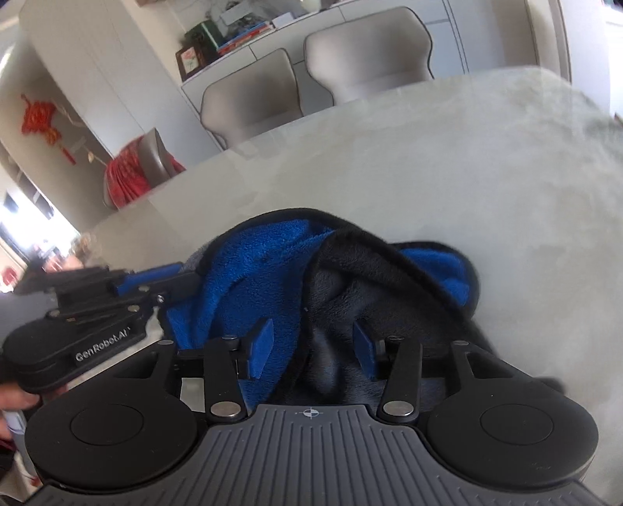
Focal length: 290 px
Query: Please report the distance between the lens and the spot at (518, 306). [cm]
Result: 15.7 cm.
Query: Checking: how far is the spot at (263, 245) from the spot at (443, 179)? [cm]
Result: 19.2 cm.
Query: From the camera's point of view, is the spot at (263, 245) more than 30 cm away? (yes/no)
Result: No.
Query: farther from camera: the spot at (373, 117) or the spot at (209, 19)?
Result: The spot at (209, 19).
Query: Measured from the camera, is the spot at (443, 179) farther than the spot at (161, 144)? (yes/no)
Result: No.
